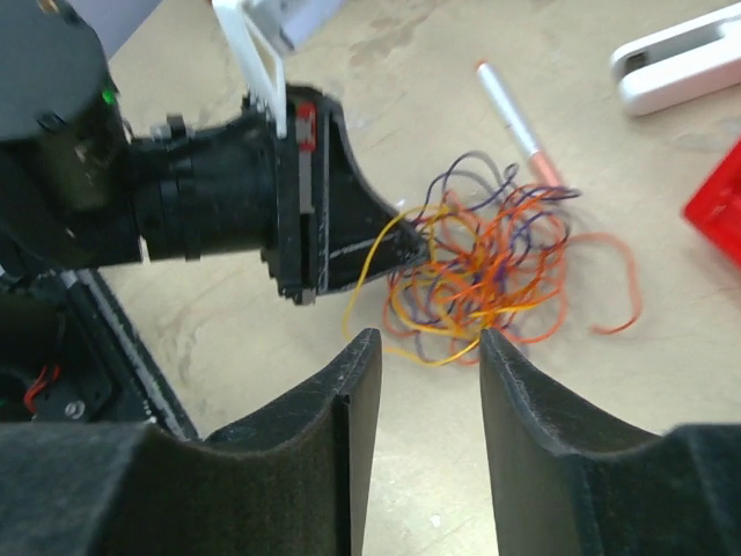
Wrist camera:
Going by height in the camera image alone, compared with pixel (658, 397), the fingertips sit higher.
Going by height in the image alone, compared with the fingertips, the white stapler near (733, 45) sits higher.
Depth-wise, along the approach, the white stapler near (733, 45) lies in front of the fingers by 0.206 m.
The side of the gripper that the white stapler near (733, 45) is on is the right.
